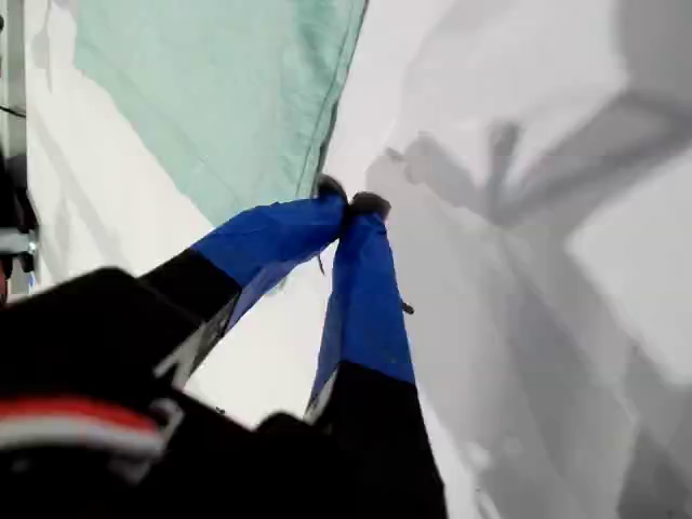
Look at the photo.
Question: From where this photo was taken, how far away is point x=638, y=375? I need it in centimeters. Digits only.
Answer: 13.6

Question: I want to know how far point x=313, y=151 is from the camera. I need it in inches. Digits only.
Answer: 8.1

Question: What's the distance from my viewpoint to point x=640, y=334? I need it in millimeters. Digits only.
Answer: 133

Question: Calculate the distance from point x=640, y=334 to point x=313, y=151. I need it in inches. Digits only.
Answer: 5.0

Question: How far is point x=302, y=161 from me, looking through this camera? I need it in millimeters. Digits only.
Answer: 211

